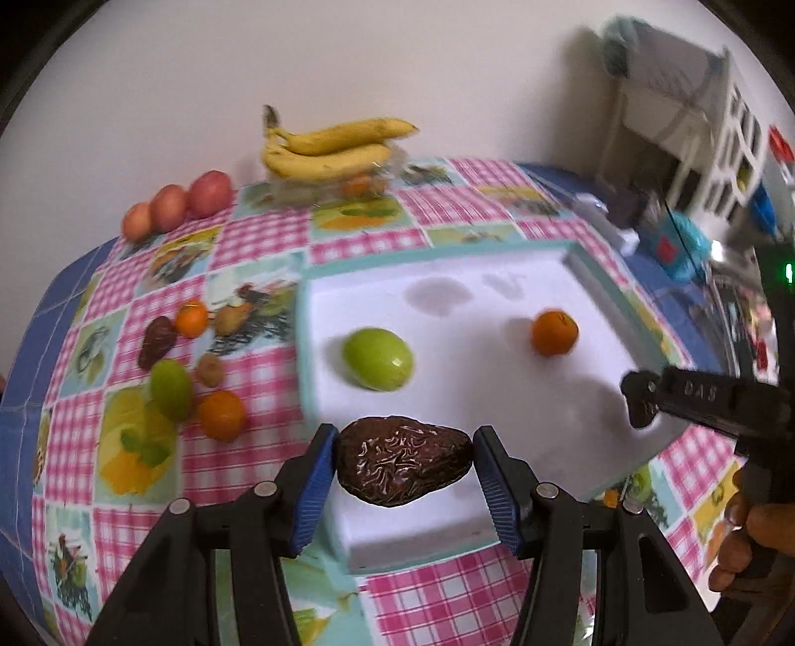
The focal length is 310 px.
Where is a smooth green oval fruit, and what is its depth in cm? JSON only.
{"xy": [376, 355], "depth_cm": 18.9}
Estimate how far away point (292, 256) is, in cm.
29.7
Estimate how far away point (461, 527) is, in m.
0.16
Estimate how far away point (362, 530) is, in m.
0.16
